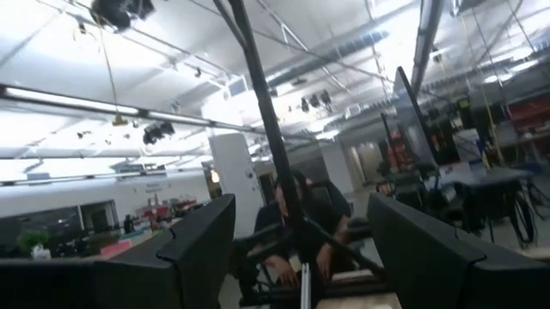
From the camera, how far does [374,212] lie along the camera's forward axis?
0.328ft

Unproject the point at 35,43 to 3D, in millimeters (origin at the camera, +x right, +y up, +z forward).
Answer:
(-2248, 1062, 2589)

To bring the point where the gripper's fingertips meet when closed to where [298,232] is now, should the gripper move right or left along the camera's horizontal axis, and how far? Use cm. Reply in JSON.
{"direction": "right", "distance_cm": 5.9}

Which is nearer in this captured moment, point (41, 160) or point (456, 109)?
point (456, 109)

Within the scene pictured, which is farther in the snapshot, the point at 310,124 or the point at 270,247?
the point at 310,124

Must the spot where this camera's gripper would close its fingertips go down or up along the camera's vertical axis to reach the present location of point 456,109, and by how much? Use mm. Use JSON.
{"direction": "up", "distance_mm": 282}

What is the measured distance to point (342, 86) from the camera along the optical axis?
14.995 feet

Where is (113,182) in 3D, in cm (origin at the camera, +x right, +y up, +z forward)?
(-280.1, -45.2, 480.6)

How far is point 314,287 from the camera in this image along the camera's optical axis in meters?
0.822

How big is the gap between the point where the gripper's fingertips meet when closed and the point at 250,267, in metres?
0.918

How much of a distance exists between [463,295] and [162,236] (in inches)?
2.75

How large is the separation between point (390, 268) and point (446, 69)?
501.5 cm

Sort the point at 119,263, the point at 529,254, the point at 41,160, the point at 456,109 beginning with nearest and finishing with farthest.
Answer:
the point at 119,263
the point at 529,254
the point at 456,109
the point at 41,160

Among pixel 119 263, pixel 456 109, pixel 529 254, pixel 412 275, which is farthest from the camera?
pixel 456 109

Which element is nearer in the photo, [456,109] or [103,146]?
[456,109]

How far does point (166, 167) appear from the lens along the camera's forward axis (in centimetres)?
514.7

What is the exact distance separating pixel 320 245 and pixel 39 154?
526.7cm

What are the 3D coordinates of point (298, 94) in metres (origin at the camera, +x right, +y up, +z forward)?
(0.391, 1.031, 4.669)

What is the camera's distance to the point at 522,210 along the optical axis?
51.03 inches

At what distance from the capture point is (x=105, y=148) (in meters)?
4.673

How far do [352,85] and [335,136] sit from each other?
87.9cm

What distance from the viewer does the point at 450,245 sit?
6.5cm

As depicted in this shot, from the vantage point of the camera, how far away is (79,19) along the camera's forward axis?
98.51 inches

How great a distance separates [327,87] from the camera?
461.6 centimetres

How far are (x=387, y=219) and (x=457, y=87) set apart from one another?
5.028 meters

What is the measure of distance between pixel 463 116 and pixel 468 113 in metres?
0.030

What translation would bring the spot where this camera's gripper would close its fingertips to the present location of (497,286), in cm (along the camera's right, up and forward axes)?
(3.1, -0.6, -5.8)
